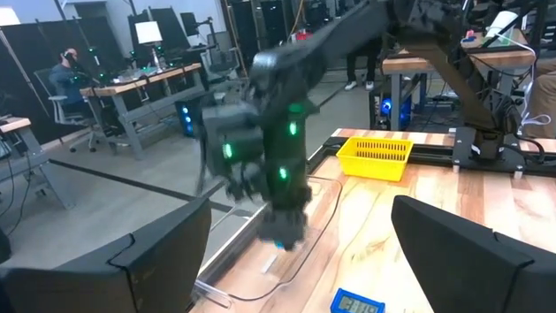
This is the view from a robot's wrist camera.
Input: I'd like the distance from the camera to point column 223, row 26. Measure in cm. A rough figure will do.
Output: 512 centimetres.
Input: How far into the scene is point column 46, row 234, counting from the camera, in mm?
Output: 2282 millimetres.
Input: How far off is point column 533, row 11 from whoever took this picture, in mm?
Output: 1552 millimetres.
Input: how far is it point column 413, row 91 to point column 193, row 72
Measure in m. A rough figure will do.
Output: 2.84 metres.
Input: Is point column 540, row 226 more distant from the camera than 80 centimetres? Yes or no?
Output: No.
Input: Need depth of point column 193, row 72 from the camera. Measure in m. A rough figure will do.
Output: 4.00 metres.
